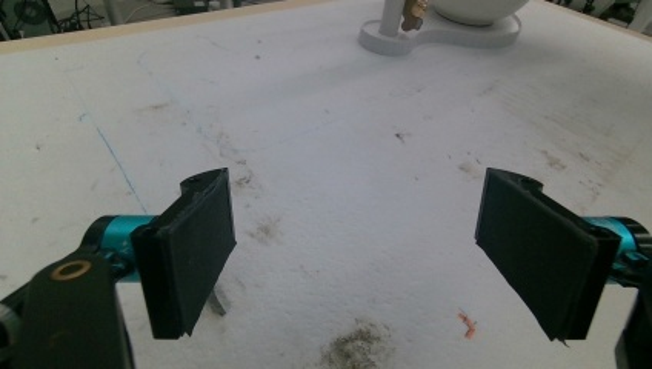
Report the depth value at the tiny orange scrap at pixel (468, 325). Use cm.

15.1

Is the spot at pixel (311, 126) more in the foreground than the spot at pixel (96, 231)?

No

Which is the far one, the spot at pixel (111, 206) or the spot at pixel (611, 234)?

spot at pixel (111, 206)

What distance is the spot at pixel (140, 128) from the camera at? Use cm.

22.0

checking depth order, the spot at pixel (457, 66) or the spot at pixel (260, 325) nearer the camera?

spot at pixel (260, 325)

